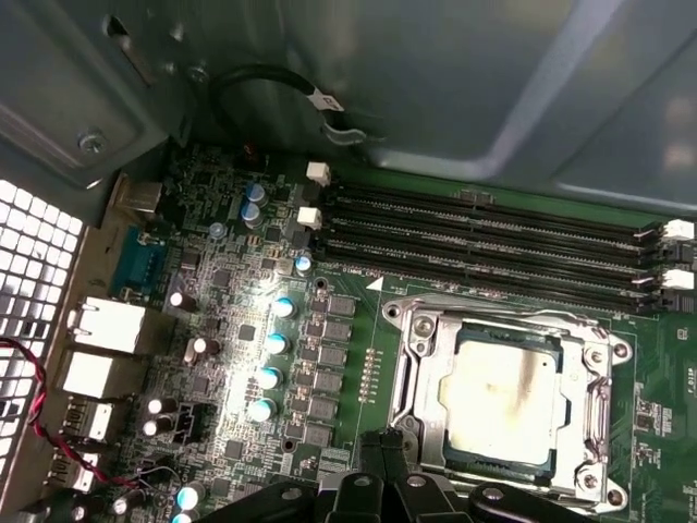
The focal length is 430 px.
depth of point (x=225, y=459): 0.170 m
point (x=347, y=67) observed depth: 0.142 m
point (x=102, y=379)-point (x=24, y=26) closer to camera: Point (x=24, y=26)
point (x=237, y=264) distance from lens: 0.188 m
measured depth of point (x=555, y=380): 0.168 m
point (x=313, y=302) distance from lens: 0.182 m
